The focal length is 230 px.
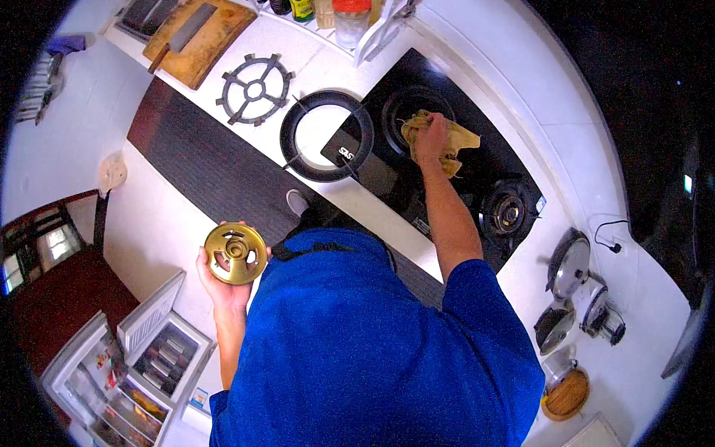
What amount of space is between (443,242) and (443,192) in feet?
0.370

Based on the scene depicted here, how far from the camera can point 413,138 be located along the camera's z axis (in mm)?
571

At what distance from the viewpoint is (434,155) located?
1.697 ft

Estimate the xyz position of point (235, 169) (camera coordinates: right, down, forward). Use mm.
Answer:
(-757, -337, 1276)

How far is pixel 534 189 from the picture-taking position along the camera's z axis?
0.666m

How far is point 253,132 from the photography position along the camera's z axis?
1.874ft

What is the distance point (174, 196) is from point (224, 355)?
4.953 feet

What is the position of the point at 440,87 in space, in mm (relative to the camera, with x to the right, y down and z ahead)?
(247, -405, 572)

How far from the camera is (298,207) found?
1385 millimetres

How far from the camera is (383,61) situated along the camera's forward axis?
53.9 centimetres

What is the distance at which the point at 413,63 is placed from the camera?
0.548 metres

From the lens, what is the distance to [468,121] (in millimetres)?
612

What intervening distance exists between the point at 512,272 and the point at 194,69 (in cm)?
139.0

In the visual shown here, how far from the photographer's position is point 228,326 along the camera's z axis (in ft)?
1.146

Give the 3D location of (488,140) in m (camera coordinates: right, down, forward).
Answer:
(0.425, -0.268, 0.630)

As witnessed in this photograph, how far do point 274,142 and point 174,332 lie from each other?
1.927 metres
